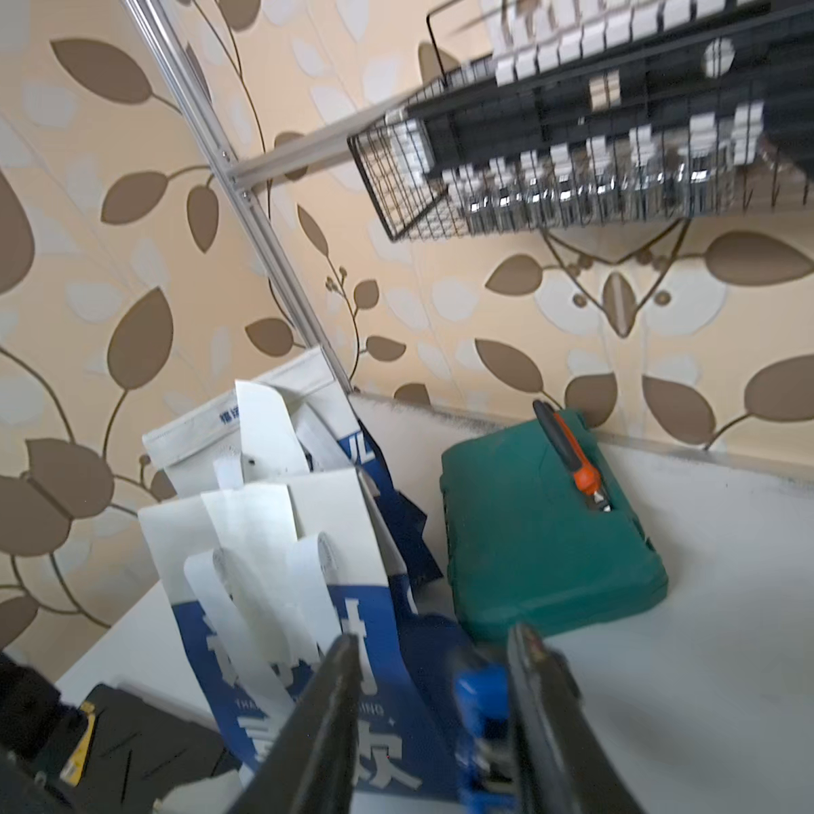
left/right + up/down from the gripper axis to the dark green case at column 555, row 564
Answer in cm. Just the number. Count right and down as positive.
[12.1, 23.3]
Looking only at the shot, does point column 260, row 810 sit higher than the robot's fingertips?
no
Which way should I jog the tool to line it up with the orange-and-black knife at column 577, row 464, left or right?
right
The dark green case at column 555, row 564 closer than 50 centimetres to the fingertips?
yes
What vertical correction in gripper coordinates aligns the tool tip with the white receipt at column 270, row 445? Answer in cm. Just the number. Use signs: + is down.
14.7
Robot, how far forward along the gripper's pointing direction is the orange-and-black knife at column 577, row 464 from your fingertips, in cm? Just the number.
34.0
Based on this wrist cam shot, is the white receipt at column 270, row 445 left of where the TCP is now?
yes
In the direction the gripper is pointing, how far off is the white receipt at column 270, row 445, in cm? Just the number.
31.3
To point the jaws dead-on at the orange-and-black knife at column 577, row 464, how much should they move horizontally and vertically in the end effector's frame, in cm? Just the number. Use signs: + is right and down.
[15.9, 18.6]
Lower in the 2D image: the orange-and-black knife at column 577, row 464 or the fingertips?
the fingertips
